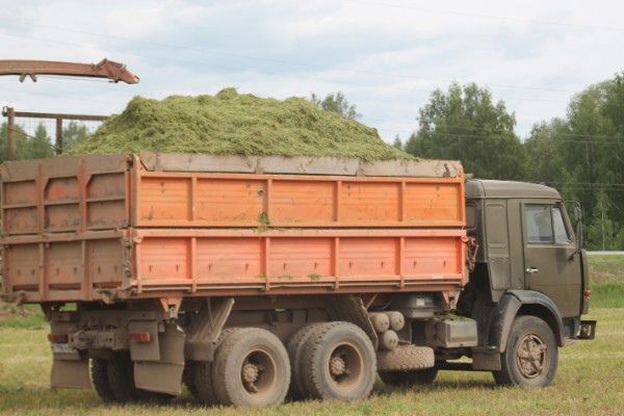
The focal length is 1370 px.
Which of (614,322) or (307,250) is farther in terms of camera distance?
(614,322)

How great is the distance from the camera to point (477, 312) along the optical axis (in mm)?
17906

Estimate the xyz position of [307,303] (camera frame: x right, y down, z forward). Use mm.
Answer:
(-55, 1121, 16141)

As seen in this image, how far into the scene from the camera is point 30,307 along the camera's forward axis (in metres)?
31.5

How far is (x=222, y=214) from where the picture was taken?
48.6 ft

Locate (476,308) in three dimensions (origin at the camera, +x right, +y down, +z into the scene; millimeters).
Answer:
(2156, 1313, 17922)

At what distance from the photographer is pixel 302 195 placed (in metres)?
15.5

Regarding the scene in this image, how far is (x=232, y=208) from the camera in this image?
48.8 feet

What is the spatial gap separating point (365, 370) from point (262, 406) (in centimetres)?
160

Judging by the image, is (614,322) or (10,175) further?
(614,322)

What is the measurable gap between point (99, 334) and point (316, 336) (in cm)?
245

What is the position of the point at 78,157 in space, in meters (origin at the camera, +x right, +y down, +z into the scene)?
(-2.51, -0.54, 14.73)

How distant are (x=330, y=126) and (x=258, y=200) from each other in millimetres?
2065

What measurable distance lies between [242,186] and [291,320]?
1.95 m

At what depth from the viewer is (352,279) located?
1589 cm

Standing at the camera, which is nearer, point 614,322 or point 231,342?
point 231,342

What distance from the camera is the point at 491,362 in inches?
688

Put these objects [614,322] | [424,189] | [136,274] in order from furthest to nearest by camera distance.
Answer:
[614,322] > [424,189] > [136,274]

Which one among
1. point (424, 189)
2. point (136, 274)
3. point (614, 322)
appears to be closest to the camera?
point (136, 274)

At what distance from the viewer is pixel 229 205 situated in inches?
585

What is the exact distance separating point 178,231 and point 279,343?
1823 millimetres

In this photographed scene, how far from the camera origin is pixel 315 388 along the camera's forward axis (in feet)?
50.5

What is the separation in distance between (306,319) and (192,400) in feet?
5.41
